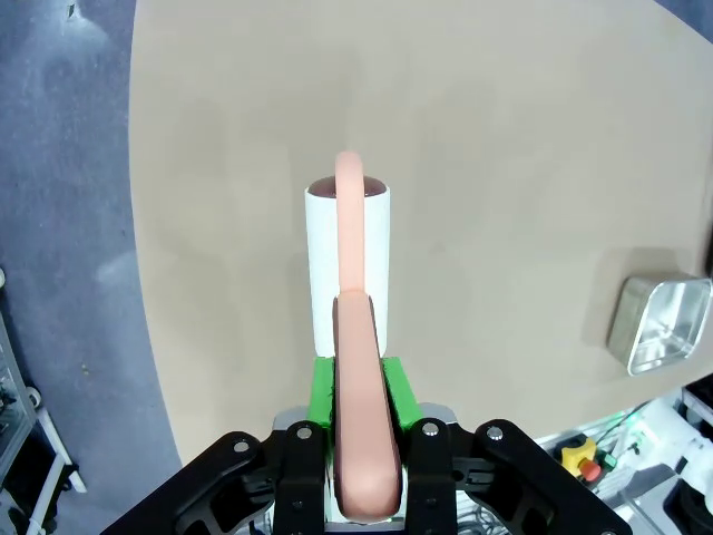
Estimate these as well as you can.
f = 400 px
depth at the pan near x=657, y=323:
48 centimeters
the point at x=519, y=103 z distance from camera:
33 centimeters
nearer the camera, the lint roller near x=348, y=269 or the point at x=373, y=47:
The lint roller near x=348, y=269
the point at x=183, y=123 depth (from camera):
28 centimeters
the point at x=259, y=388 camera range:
37 centimeters
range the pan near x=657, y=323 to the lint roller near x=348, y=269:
55 centimeters
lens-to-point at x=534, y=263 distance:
39 centimeters
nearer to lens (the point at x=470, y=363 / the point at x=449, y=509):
The point at x=449, y=509
